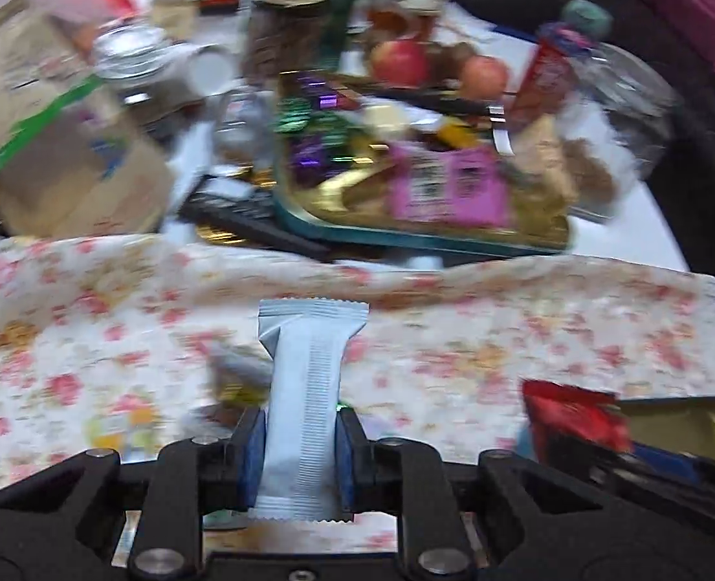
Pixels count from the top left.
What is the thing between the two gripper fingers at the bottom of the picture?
A pale wrapped bar
How much distance lies between pixel <646, 158> and pixel <477, 412>, point to point? (Unit: centimeters) Leave out the unit.
35.1
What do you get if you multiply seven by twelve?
Seven times twelve is eighty-four.
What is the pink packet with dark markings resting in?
A gold-coloured tray
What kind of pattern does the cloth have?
It has a floral print with reddish-pink and yellowish flowers on a pale background.
The floral cloth at <41, 351> is how far from the silver-grey snack bar at <307, 403>? (Unit: centimeters) Leave out the unit.
26.7
